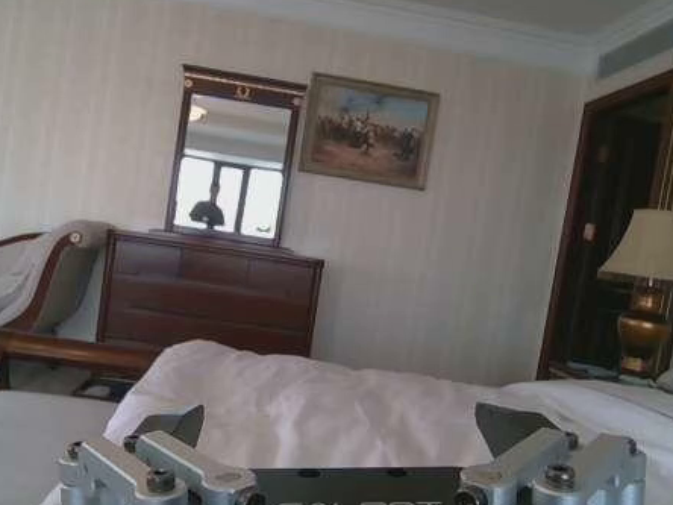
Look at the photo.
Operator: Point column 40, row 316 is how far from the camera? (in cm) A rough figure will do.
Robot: Maybe 284 centimetres.
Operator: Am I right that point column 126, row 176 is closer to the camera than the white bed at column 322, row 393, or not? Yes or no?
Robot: No.
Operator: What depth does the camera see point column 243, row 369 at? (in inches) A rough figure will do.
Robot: Close to 59 inches.
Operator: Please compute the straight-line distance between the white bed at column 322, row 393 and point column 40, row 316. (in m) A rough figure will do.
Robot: Around 2.06 metres.
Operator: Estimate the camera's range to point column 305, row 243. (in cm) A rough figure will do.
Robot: That's 375 centimetres.
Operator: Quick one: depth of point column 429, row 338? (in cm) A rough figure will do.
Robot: The camera is 388 centimetres from point column 429, row 338.
